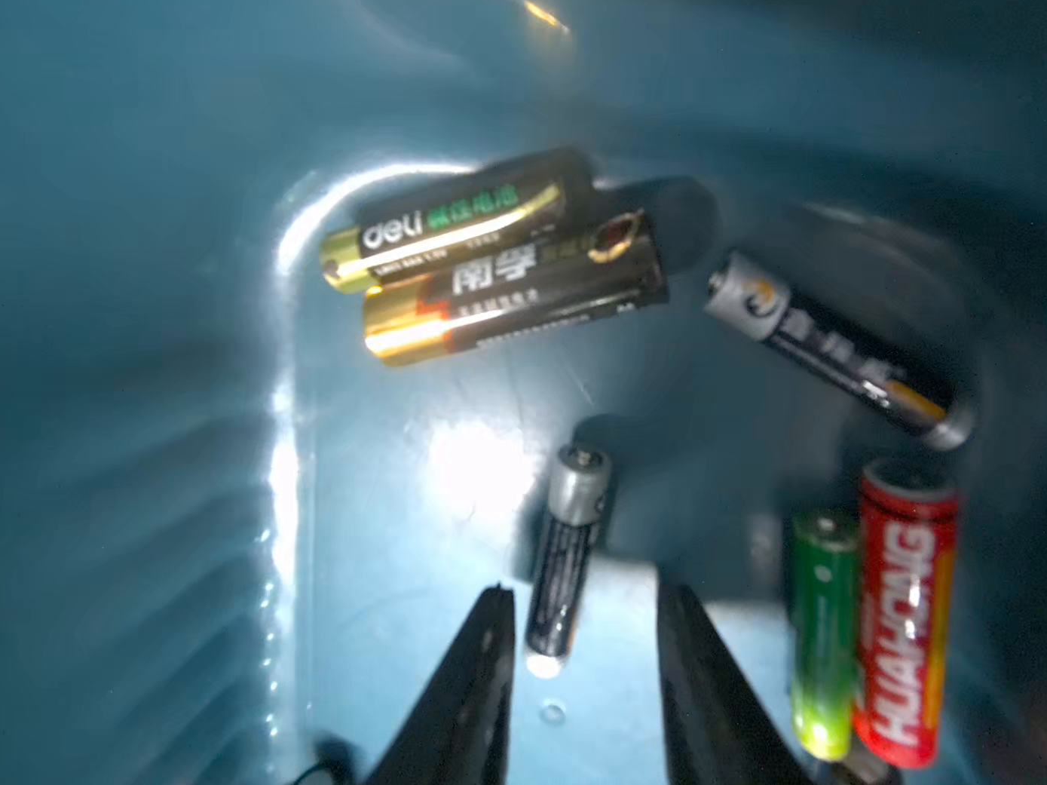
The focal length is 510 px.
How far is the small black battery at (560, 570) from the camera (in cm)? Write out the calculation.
Physical size ≈ 4.8 cm
Edge pixels: (539, 677), (585, 447)
Size in pixels = √((585 − 539)² + (677 − 447)²) = 235 px
Depth = focal length × physical size ÷ size in pixels = 510 × 4.8 ÷ 235 = 10.4 cm
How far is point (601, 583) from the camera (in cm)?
10.0
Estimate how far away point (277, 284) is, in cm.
9.3
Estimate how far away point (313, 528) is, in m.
0.11
